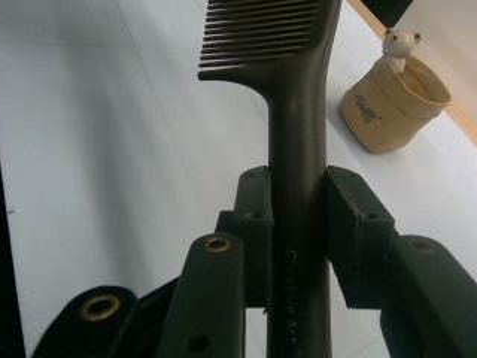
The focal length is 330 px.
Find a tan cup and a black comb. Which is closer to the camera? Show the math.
Tan cup: at (392, 102), depth ~ 29.6 cm
Black comb: at (269, 36), depth ~ 9.8 cm
Comparison: 9.8 < 29.6
Closer to the camera: black comb
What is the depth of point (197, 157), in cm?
25.5
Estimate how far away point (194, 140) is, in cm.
26.4
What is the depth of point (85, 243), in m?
0.190
